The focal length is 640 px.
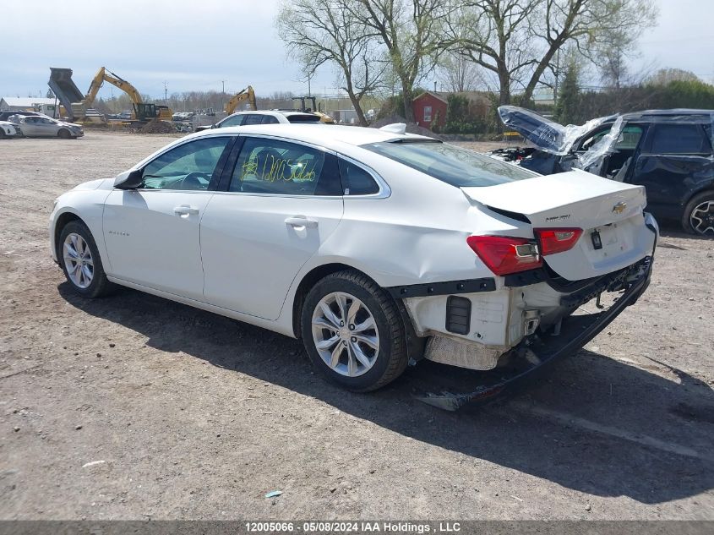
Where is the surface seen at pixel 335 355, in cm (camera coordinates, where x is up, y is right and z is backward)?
(-58, -14, -418)

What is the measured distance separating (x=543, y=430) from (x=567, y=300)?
0.77 metres

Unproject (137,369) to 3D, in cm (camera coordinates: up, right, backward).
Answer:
(-72, -155, -450)

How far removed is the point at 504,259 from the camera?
343cm

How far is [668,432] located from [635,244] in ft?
4.01

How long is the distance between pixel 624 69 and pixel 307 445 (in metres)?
44.2

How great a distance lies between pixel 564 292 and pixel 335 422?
154 cm

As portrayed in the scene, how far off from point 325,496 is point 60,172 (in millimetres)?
16789

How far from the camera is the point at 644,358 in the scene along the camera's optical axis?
4.80 meters

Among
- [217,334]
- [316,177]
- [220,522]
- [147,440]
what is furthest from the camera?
[217,334]

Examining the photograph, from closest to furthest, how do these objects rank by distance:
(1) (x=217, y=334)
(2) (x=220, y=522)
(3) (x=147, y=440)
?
(2) (x=220, y=522), (3) (x=147, y=440), (1) (x=217, y=334)

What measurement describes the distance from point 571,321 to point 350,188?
5.47 feet

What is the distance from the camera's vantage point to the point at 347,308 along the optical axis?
4070 mm

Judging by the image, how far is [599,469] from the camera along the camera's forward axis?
3.32 m

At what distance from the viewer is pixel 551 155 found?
1075 centimetres

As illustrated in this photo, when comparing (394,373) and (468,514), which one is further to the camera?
(394,373)

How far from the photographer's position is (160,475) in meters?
3.22

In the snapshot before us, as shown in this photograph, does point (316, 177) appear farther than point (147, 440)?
Yes

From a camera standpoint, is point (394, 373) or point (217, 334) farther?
point (217, 334)

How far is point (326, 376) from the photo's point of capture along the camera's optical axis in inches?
168

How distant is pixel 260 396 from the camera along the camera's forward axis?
4.13 m

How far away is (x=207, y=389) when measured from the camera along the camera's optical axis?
13.8ft

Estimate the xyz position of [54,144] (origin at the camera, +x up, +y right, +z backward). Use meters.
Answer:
(5.87, -14.50, -30.50)
